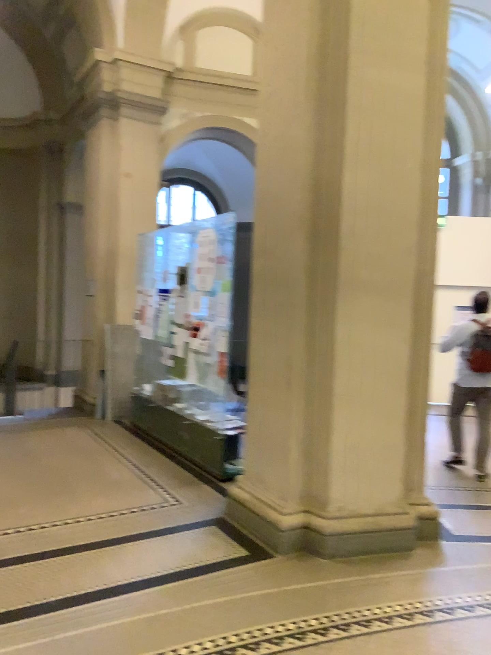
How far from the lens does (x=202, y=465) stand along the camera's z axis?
4.89 m

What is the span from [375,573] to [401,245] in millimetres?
2081

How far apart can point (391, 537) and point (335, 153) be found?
2559mm

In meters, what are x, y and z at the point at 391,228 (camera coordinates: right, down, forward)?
(0.98, -0.62, 3.65)

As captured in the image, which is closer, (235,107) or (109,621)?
(109,621)

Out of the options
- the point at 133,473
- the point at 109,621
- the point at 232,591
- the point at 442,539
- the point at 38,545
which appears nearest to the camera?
the point at 109,621

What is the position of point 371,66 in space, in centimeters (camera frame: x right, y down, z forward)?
(82, -164, 354)

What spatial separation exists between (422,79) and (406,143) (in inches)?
19.0

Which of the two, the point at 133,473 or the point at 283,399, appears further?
the point at 133,473

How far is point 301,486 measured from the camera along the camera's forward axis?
3.61 m

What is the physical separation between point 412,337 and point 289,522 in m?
1.51

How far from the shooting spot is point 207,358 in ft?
16.1

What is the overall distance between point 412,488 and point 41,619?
2.61 metres

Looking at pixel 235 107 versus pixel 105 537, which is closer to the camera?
pixel 105 537

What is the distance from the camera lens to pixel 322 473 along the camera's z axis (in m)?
3.57

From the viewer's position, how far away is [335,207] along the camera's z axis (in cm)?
351

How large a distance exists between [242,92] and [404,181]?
1.37m

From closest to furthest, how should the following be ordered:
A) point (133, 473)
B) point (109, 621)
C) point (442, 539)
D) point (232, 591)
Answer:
point (109, 621) < point (232, 591) < point (442, 539) < point (133, 473)

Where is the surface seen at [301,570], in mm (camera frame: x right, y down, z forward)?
(340, 1487, 3246)

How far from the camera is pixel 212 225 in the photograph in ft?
16.1

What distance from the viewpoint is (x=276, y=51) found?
358 centimetres

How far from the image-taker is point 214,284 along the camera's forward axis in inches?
190

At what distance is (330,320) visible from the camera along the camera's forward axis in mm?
3537
